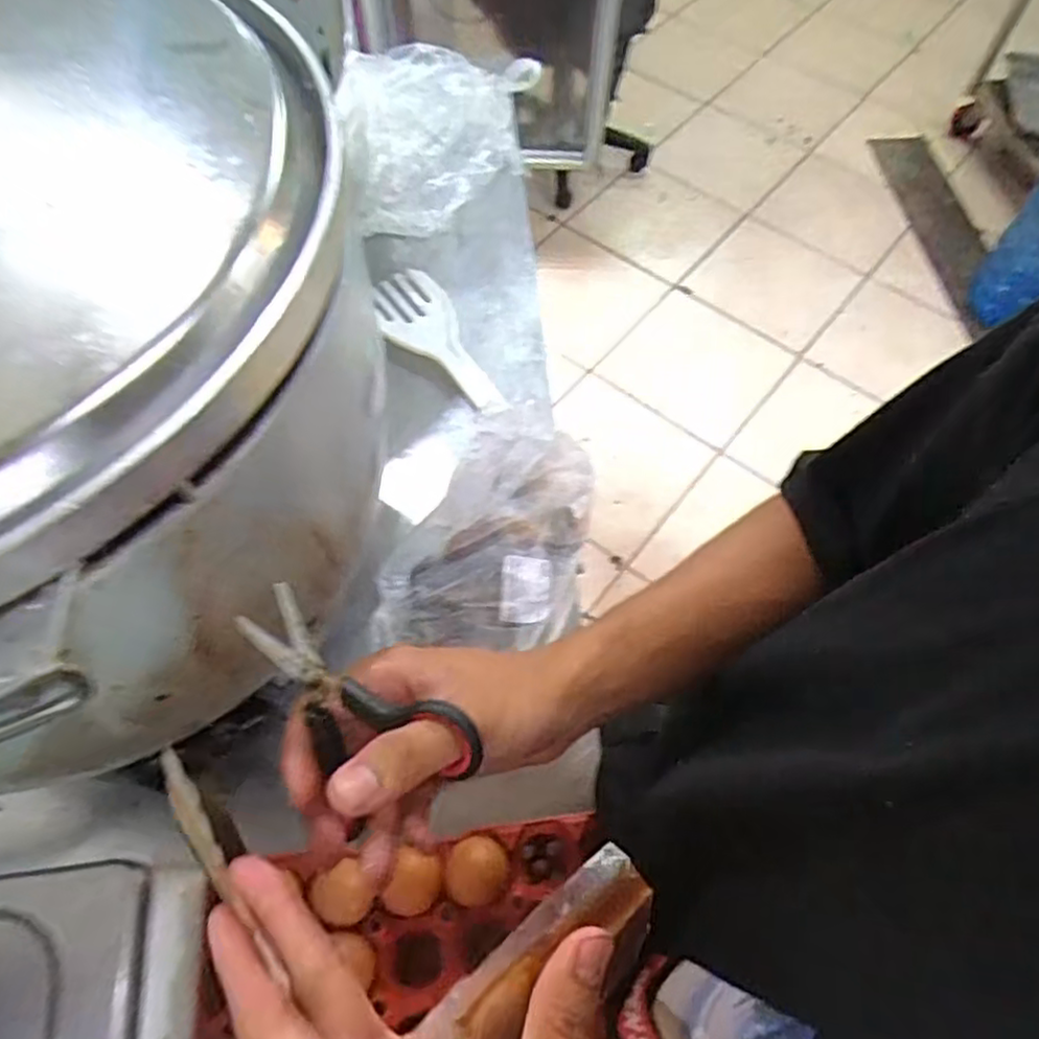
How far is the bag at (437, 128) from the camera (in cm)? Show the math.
Opposite edges: (338, 85), (534, 85)
Physical size ≈ 25.1 cm
Apparent size = 534 - 338 = 196 px
Focal length ≈ 720 px
Distance = focal length * physical size / apparent size = 720 * 25.1 / 196 = 92.2 cm
